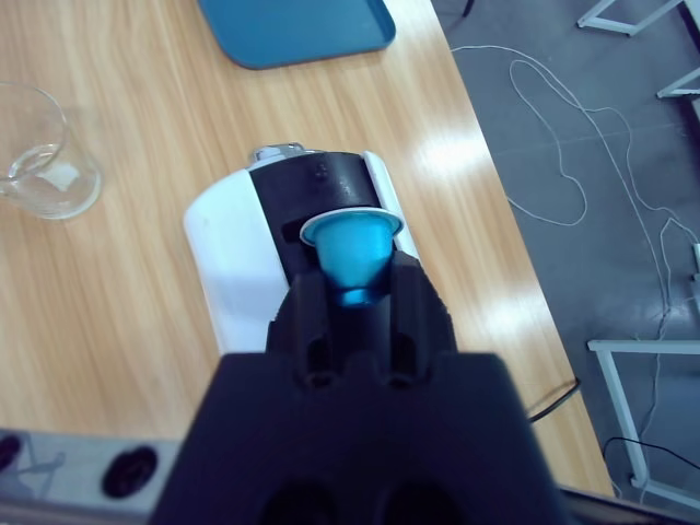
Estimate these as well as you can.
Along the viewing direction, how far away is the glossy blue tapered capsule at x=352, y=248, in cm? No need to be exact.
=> 10 centimetres
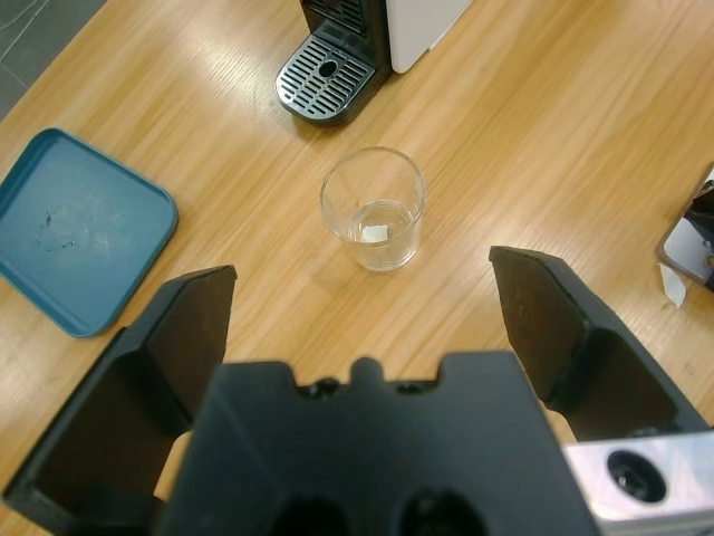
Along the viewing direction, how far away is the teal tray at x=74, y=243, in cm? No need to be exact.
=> 35 centimetres
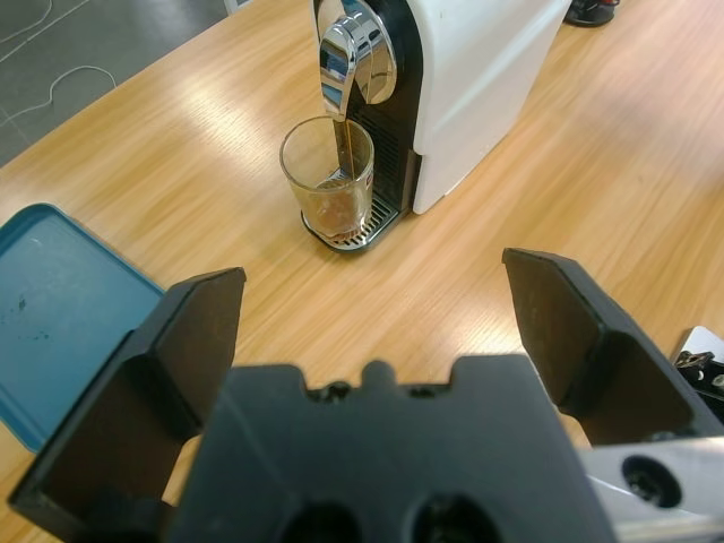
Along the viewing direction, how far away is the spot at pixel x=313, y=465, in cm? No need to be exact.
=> 4 centimetres
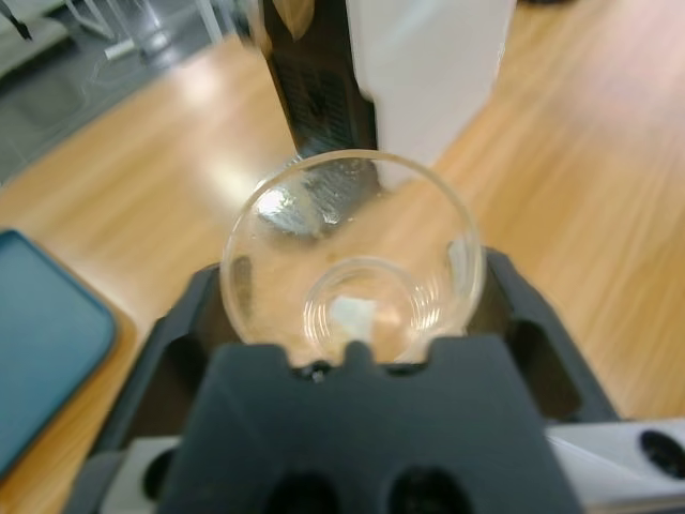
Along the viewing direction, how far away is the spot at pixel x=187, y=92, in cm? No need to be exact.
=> 44 centimetres
